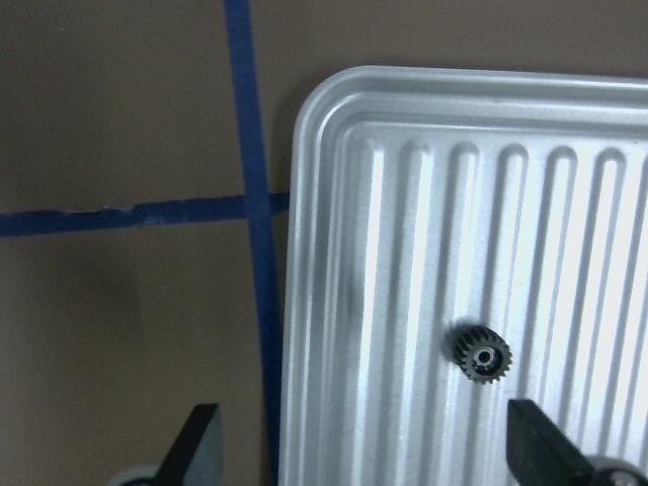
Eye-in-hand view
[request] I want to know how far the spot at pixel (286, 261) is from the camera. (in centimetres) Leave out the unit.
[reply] 20.2
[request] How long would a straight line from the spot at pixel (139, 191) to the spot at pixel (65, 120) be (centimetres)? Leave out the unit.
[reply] 4.1
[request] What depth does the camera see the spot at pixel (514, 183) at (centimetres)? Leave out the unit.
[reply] 19.5
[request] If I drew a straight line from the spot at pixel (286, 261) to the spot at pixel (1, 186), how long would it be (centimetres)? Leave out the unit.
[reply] 12.3
